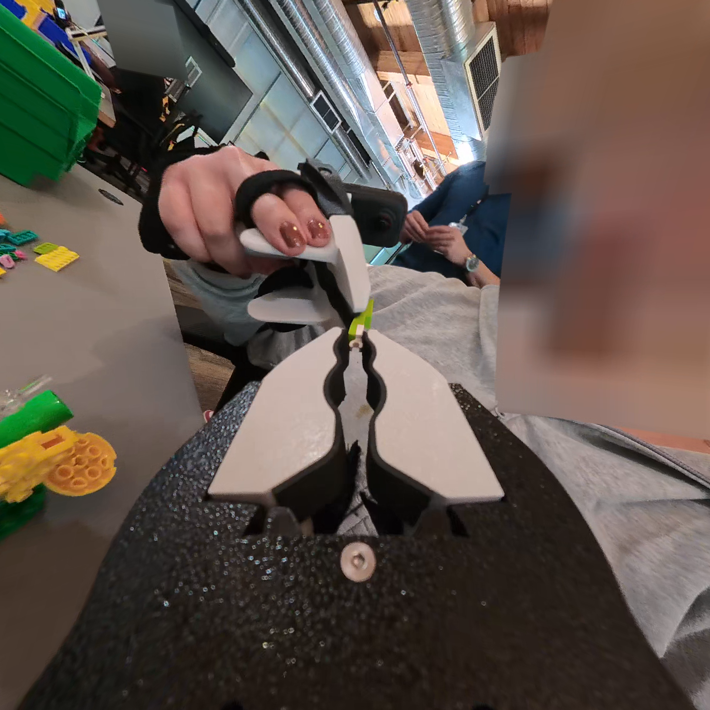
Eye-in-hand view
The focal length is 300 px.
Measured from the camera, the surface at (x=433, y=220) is 40.1 in away.
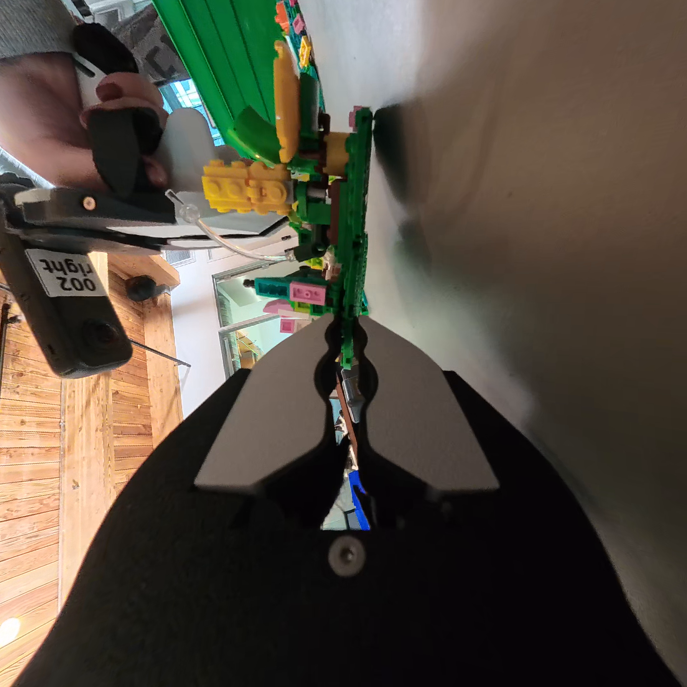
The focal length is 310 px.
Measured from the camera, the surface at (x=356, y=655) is 1.6 in away.
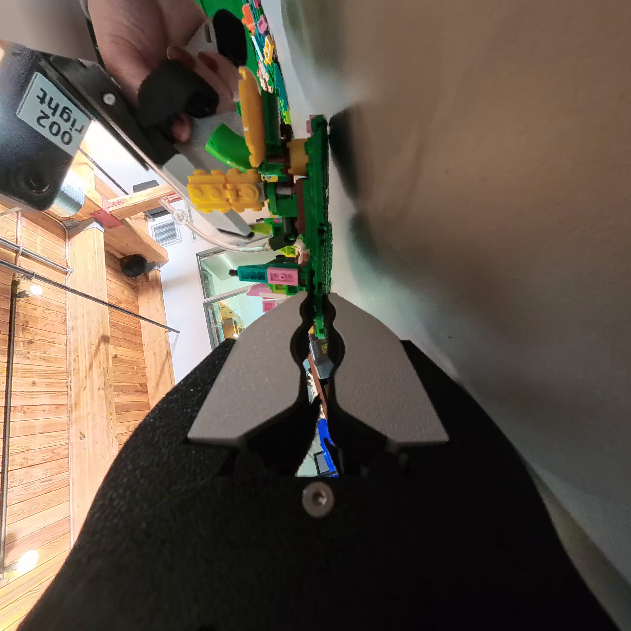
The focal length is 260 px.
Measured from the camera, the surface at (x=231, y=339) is 3.8 in away.
